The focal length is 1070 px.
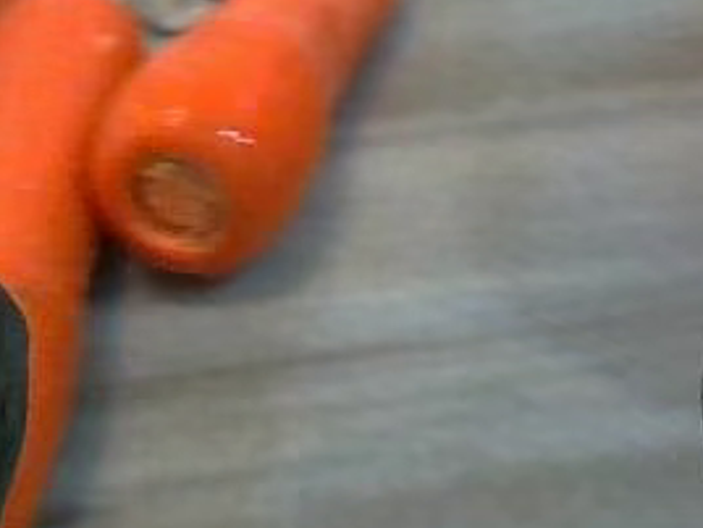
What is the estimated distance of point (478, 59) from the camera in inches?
11.71

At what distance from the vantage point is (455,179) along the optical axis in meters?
0.250

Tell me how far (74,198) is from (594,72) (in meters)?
0.144

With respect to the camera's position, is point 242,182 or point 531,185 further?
point 531,185

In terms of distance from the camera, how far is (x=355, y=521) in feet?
0.567

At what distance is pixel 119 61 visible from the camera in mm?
249

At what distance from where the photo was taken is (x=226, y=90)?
0.212m

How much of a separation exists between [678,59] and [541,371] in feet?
0.416

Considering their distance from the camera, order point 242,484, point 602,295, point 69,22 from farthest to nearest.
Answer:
point 69,22 → point 602,295 → point 242,484

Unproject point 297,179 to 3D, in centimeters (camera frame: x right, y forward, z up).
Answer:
(-1.1, 22.1, 1.7)

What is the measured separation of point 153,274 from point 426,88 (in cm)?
9.7

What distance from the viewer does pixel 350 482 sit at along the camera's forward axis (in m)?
0.180

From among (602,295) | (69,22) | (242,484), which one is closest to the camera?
(242,484)

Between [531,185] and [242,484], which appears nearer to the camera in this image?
[242,484]

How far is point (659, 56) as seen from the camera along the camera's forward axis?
0.942 feet

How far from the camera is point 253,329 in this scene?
0.704ft

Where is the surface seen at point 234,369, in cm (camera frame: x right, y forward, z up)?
(-2.2, 20.6, -2.0)

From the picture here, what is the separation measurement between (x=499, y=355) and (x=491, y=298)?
17mm

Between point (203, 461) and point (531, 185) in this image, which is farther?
point (531, 185)

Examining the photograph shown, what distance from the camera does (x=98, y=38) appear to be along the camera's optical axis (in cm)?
25.0

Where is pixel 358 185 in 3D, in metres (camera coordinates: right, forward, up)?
(0.001, 0.252, 0.018)

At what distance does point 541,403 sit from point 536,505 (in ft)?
0.077
